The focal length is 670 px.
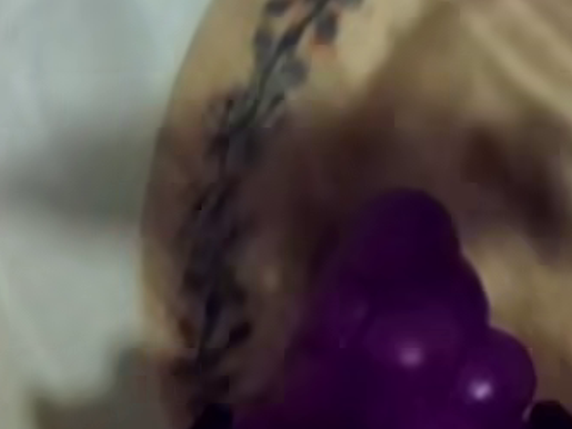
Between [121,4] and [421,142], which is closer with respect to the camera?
[421,142]

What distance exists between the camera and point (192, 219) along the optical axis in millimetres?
197

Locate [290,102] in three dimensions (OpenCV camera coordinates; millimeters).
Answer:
(1, -32, 187)

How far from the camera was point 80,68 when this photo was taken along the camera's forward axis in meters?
0.207

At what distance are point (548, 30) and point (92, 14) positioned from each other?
14.0 cm

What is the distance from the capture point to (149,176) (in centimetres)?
20.3

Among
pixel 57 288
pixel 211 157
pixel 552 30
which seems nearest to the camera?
pixel 552 30

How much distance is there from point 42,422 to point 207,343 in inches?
3.21

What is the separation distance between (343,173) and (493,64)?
2.03 inches

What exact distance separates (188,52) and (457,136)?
82 millimetres

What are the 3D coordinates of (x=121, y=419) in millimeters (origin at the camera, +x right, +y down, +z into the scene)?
(-58, 70, 218)

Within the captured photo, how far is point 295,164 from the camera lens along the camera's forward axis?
18.9cm

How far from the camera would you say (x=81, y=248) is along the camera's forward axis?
21.4 cm

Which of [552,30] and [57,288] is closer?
[552,30]

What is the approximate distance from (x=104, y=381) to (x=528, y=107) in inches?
6.35

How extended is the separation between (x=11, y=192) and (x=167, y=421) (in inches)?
3.74

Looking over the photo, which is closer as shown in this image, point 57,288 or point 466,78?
point 466,78

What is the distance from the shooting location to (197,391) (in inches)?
7.97

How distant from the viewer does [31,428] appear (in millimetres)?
229

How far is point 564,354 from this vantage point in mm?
178

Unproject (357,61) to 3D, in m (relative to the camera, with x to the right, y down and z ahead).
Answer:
(0.019, -0.043, 0.182)

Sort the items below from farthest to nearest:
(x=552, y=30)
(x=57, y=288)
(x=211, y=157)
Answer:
(x=57, y=288), (x=211, y=157), (x=552, y=30)

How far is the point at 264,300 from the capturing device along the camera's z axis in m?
0.194
